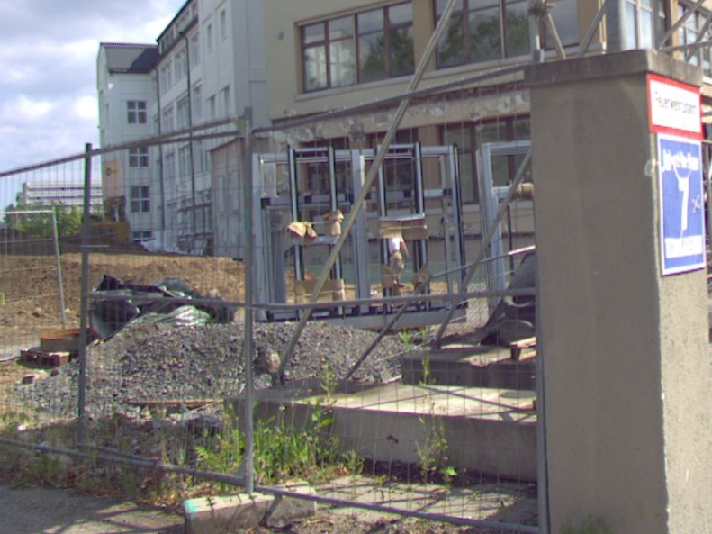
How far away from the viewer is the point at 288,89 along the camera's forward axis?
105ft

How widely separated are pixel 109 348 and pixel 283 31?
23.6m

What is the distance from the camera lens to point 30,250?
26774 millimetres

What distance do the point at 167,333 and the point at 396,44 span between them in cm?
2771

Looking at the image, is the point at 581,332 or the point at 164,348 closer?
the point at 581,332

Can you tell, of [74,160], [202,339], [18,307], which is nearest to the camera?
[74,160]

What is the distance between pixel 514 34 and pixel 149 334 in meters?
25.4

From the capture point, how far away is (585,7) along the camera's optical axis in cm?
2460

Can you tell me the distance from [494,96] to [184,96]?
49611 millimetres

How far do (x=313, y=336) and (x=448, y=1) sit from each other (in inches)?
192

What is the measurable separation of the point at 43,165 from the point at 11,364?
7.82m

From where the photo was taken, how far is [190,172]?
238 ft

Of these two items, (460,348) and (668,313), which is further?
(460,348)

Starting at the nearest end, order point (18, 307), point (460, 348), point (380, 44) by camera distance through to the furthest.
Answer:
point (460, 348)
point (18, 307)
point (380, 44)

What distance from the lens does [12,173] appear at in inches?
254

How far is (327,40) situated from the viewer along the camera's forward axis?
31105 mm

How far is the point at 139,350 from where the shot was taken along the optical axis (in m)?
10.3

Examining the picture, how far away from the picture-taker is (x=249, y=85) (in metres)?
44.1

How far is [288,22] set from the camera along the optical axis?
31858 millimetres

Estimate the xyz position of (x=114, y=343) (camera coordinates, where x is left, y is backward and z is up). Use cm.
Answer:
(265, -1041, -81)

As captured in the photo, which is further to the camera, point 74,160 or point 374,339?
point 374,339

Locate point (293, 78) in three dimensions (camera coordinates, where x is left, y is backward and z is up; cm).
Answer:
(215, -3187, 652)

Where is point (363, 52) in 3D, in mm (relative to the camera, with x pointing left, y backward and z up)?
(-318, -35224, 8286)
